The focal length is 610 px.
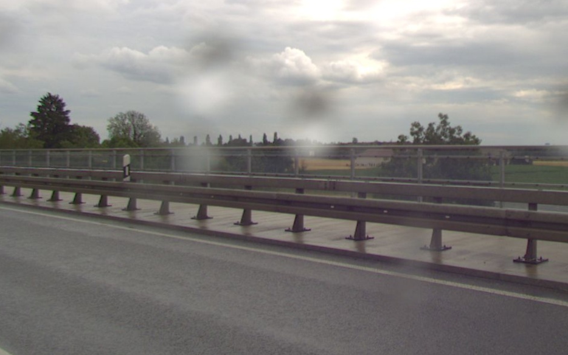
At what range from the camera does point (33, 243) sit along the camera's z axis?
10.1m

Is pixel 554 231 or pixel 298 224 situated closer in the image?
pixel 554 231

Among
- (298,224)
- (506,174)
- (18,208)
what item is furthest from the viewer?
(18,208)

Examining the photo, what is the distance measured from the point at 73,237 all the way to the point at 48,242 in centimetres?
36

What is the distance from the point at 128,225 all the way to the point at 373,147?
5.34 meters

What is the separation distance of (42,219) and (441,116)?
119 feet

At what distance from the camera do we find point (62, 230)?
1163 cm

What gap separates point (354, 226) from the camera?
10182 millimetres

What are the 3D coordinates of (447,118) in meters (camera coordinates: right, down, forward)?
(12.62, -4.38, 45.30)

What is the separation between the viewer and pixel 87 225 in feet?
39.0

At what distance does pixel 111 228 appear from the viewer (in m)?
13.0

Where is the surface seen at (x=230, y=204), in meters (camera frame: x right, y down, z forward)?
(-0.87, 0.43, 10.59)

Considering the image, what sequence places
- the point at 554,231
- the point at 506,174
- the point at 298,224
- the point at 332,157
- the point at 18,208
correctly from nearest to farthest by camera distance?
the point at 554,231, the point at 298,224, the point at 506,174, the point at 332,157, the point at 18,208

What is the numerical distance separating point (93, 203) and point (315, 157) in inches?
235

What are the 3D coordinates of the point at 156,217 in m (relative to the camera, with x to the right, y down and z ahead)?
(-2.47, 0.75, 12.51)

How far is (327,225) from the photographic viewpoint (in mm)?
10505

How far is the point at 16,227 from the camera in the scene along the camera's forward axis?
12.3 metres

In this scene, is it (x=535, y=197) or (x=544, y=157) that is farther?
(x=544, y=157)

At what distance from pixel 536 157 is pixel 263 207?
4677mm

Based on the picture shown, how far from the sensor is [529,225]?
21.5 ft

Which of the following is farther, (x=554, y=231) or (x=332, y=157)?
(x=332, y=157)

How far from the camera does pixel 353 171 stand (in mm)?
13113

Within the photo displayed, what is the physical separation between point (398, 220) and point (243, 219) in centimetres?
450
